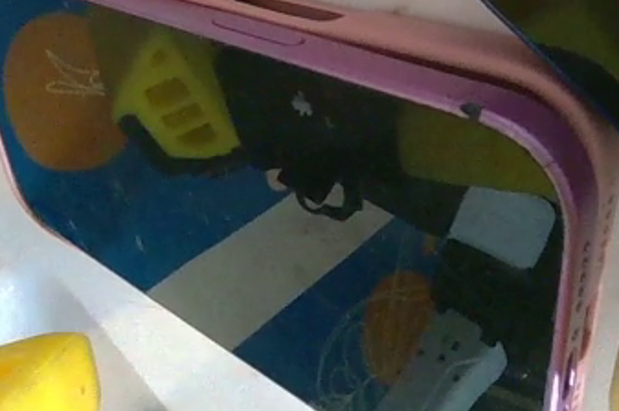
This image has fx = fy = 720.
Which way should you move, and how far in each direction, so you point directly at the pink phone case at (436, 61)? -> You'd go 1.0 cm right and 3.7 cm up.
Please estimate how far the pink phone case at (436, 61) lies ahead of the gripper tips along its pointing axis. -> It's 1.7 cm.
